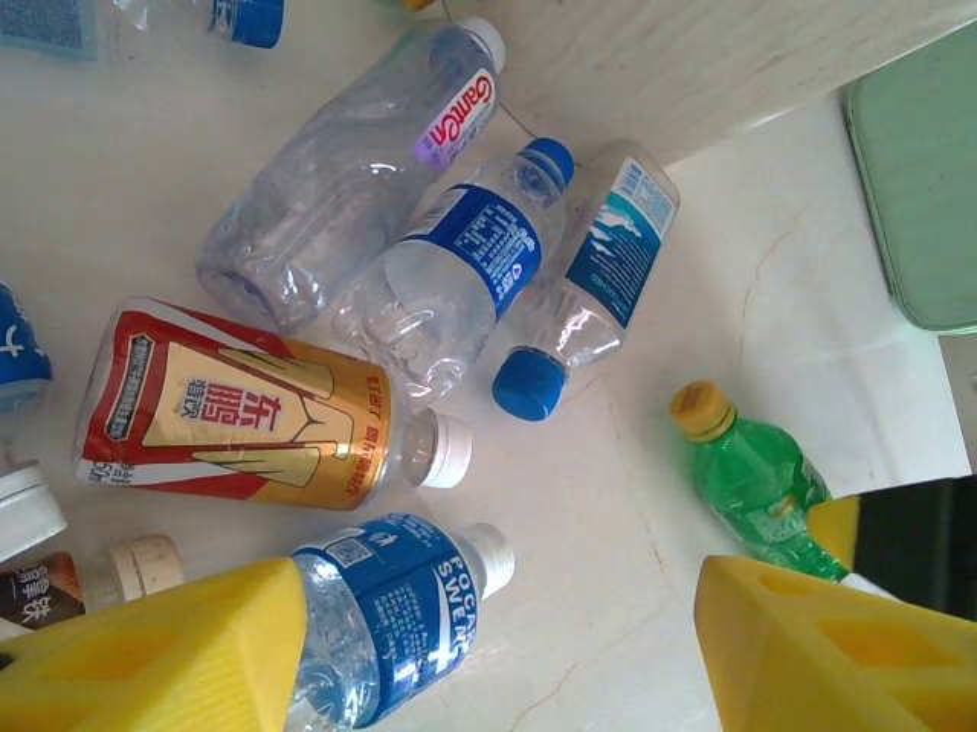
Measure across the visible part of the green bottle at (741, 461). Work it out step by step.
Actual size ~ 14.4 cm
Edge pixels: (679, 391), (842, 577)
Size in the image = sqrt((842 - 679)**2 + (577 - 391)**2) = 247 px
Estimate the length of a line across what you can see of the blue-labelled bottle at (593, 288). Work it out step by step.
Actual size ~ 4.8 cm
Edge pixels: (548, 265), (634, 309)
Size in the image = sqrt((634 - 548)**2 + (309 - 265)**2) = 97 px
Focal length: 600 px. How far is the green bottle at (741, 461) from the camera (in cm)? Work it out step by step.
Distance = focal length * actual size / size in the image = 600 * 14.4 / 247 = 35.0 cm
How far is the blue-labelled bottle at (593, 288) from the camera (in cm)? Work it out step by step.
Distance = focal length * actual size / size in the image = 600 * 4.8 / 97 = 29.7 cm
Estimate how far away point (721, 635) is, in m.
0.085
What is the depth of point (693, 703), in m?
0.339
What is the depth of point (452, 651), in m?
0.206
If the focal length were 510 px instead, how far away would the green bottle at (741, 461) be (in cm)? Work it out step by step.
Distance = focal length * actual size / size in the image = 510 * 14.4 / 247 = 29.7 cm
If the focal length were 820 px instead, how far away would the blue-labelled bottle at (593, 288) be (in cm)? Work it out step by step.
Distance = focal length * actual size / size in the image = 820 * 4.8 / 97 = 40.6 cm
